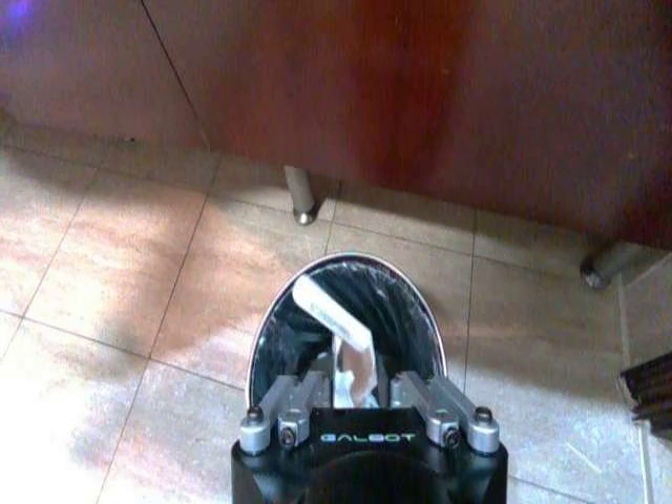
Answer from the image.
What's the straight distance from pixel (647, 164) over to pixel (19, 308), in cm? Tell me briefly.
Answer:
Measured in 3D, the distance from pixel (647, 164) to pixel (19, 308) is 115.8 cm.
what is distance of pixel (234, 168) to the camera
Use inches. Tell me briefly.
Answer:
Pixel (234, 168) has a depth from the camera of 33.3 in.
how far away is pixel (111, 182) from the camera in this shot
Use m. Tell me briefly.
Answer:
Pixel (111, 182) lies at roughly 0.864 m from the camera.
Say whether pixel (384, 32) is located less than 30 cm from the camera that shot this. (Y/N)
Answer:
N
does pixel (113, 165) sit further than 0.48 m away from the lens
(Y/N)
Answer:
Y
